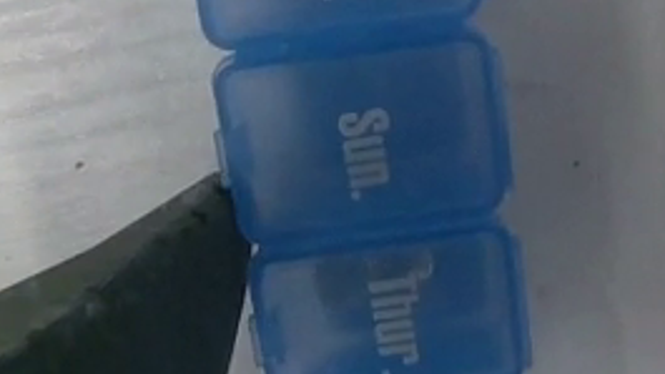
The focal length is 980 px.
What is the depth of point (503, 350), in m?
0.146
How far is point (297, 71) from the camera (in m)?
0.132
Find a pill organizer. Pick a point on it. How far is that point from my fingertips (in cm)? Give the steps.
Where the fingertips would meet: at (471, 196), depth ≈ 14.9 cm
Pill organizer: at (380, 325), depth ≈ 14.3 cm
Ahead = object depth − fingertip depth = 14.3 − 14.9 = -0.6 cm
Right of the fingertips ≈ -1.3 cm
Down from the fingertips ≈ 1.8 cm
Straight-line distance = √(ahead² + right² + down²) = √((-0.6)² + (-1.3)² + 1.8²) = 2.3 cm
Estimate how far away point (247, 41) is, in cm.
13.0
